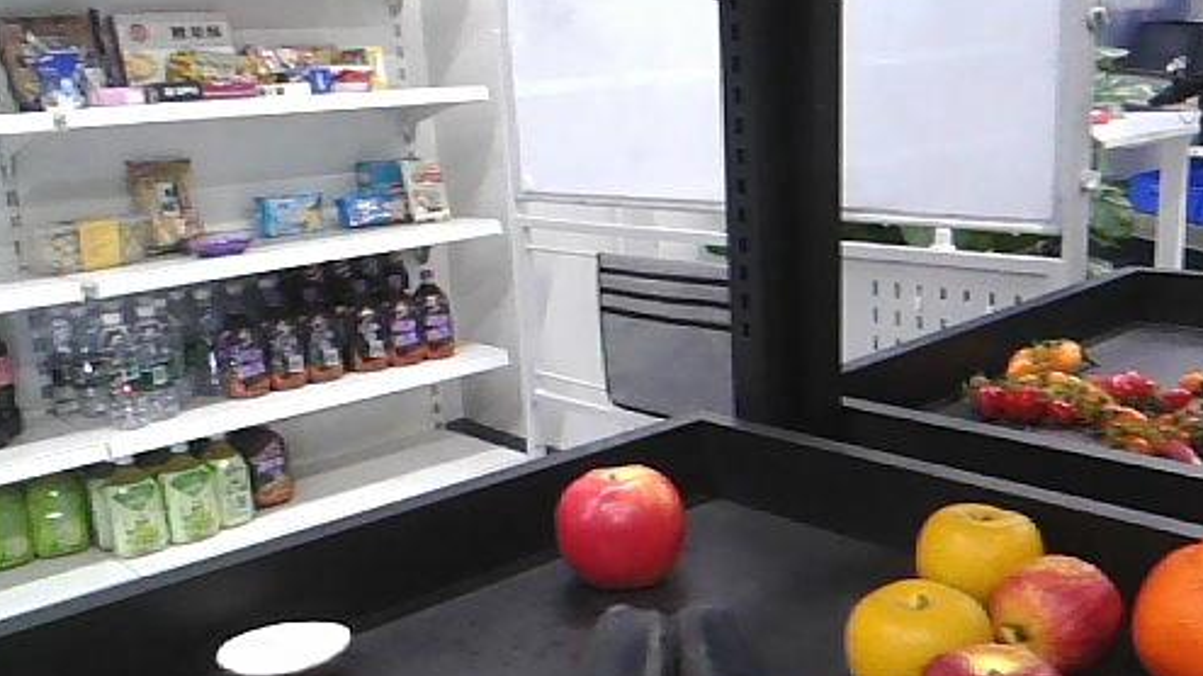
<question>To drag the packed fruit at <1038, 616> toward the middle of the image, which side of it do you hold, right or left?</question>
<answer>Left</answer>
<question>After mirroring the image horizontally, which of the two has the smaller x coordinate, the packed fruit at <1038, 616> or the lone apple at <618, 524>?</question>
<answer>The packed fruit</answer>
